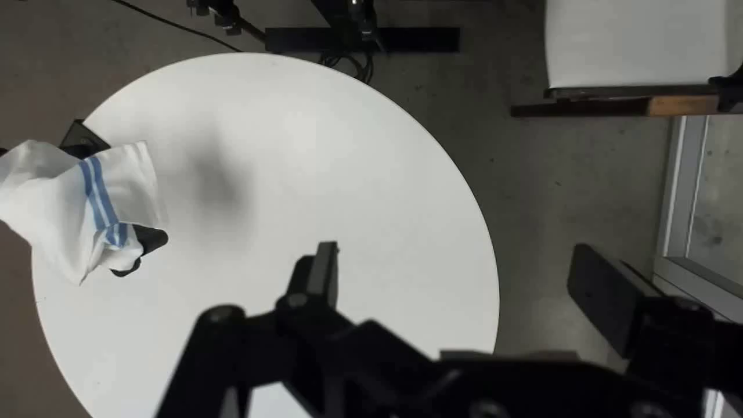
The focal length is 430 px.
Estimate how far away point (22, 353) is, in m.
1.771
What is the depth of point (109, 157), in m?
0.569
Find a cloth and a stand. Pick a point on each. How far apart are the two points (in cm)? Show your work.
Cloth: at (58, 209), depth ≈ 51.9 cm
Stand: at (151, 238), depth ≈ 57.5 cm
Offset in the image plane ≈ 9.2 cm
Depth offset = 57.5 − 51.9 = 5.6 cm
Straight-line distance = √(offset in the image plane² + depth offset²) = √(9.2² + 5.6²) = 10.8 cm
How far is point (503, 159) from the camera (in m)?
1.392
